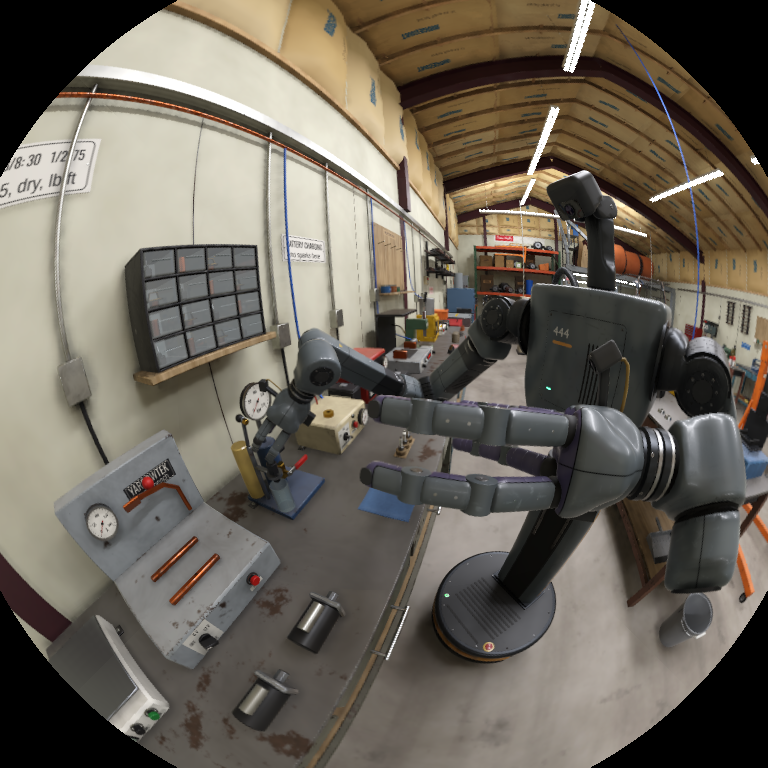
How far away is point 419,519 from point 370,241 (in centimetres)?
184.5

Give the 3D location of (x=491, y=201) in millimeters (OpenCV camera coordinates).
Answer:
(3708, -6294, 7006)

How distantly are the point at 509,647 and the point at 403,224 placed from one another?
3.447m

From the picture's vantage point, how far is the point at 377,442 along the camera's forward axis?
42.31 inches

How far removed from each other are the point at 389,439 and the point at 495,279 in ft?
31.059

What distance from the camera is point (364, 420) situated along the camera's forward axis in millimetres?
1137

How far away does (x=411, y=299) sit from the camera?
3047 millimetres

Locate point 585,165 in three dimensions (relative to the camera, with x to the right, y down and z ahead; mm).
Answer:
(4762, -5164, 3301)

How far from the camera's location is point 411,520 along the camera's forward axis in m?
0.681

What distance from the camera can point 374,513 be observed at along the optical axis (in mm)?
711

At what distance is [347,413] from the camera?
3.451ft

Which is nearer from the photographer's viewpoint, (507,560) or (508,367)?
(507,560)

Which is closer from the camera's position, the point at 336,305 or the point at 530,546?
the point at 530,546

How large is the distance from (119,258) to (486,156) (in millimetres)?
6538

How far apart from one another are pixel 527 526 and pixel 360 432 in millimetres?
801

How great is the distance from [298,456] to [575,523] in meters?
1.027

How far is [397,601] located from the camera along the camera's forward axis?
0.923m

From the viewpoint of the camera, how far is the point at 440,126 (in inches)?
106.13

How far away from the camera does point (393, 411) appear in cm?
15.5

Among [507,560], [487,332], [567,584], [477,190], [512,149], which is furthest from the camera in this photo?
[477,190]

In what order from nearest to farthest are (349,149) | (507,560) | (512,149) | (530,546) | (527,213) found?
(530,546)
(507,560)
(349,149)
(512,149)
(527,213)

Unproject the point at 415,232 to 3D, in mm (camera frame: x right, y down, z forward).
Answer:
(414, -1991, 3043)

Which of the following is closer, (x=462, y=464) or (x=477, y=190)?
(x=462, y=464)
